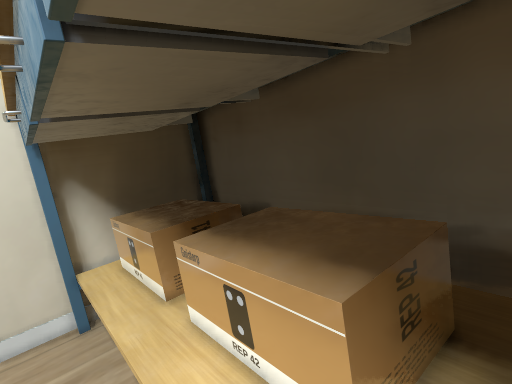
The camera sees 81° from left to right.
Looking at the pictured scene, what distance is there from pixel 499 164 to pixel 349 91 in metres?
0.386

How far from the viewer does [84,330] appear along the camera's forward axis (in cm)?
116.5

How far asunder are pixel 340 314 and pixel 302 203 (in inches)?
28.92

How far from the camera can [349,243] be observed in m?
0.484

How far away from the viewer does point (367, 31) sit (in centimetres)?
42.8

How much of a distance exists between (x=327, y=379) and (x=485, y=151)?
21.74 inches

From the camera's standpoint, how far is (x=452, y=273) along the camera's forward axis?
2.357ft

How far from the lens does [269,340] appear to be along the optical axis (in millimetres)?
453

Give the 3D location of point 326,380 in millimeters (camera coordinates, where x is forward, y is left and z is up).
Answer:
(371, -88, -234)

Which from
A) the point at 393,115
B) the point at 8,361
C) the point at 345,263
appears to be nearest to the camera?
the point at 345,263

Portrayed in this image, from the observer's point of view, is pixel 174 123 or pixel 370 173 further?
pixel 174 123

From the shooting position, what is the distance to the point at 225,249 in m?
0.559

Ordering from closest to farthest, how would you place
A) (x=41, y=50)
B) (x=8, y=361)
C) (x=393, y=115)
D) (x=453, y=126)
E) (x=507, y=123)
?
(x=41, y=50) → (x=507, y=123) → (x=453, y=126) → (x=393, y=115) → (x=8, y=361)

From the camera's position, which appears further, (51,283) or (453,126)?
(51,283)

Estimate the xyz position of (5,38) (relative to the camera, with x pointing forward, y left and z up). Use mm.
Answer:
(381, 319, 196)

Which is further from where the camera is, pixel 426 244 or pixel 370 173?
pixel 370 173

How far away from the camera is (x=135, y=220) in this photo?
1005 mm

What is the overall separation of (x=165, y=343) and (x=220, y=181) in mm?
888

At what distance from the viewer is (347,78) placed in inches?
31.91

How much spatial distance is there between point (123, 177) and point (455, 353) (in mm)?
1276

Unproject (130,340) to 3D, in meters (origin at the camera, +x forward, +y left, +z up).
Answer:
(0.672, 0.282, -0.334)

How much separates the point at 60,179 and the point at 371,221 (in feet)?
3.814

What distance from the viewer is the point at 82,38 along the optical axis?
0.993 feet
